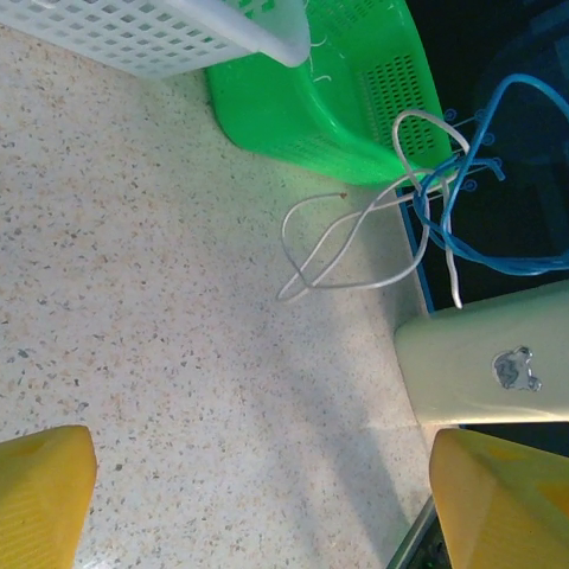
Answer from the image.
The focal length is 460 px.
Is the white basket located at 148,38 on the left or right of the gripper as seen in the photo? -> Left
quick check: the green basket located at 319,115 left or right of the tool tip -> Right
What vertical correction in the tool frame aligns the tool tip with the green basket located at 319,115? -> Up by 0.035 m
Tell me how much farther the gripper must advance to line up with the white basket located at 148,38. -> 0.205 m
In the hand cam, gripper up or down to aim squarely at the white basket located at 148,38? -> Up
